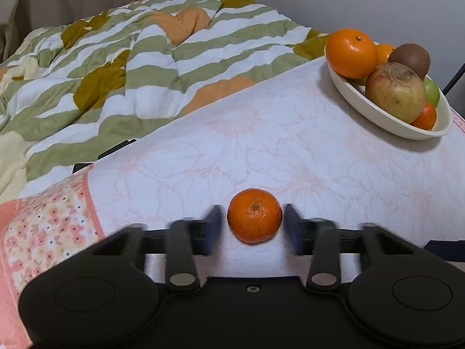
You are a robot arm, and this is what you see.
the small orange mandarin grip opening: 3.5 cm
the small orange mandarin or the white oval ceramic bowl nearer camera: the small orange mandarin
